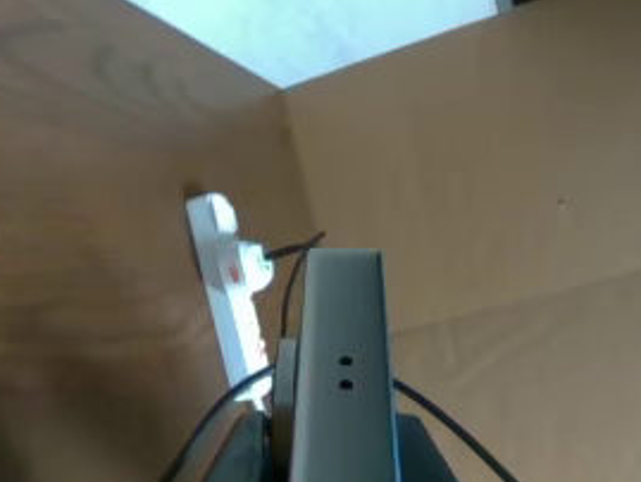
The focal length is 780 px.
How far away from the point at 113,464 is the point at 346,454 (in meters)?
0.528

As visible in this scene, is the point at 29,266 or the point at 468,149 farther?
the point at 468,149

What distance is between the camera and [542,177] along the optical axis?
1.081 metres

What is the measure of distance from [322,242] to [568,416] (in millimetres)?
431

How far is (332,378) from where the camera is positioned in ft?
0.302

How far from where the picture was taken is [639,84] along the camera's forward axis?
103.8 centimetres

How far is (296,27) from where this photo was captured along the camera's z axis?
98.7 cm

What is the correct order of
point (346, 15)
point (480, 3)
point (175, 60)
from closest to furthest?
point (175, 60) → point (346, 15) → point (480, 3)

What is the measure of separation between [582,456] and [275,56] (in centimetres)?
69.0

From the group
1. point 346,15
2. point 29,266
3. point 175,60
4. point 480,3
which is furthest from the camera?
point 480,3

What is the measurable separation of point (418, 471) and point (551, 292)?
1048 millimetres

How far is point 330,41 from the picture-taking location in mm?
1066

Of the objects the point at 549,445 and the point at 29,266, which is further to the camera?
the point at 549,445

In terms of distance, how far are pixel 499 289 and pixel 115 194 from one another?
619mm

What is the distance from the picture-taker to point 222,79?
38.93 inches

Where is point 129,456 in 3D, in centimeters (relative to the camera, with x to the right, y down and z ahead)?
(-14.0, 15.9, 59.1)

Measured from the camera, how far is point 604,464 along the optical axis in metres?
1.049

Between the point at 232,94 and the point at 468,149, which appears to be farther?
the point at 468,149

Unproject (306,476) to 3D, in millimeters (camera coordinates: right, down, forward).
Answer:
(-1, 23, 79)

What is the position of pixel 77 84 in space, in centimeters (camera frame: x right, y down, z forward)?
(-20.5, -13.2, 65.4)

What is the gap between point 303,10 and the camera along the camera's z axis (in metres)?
0.939

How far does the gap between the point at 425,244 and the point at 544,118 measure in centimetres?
25.0

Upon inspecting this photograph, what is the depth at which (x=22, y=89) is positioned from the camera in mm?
578
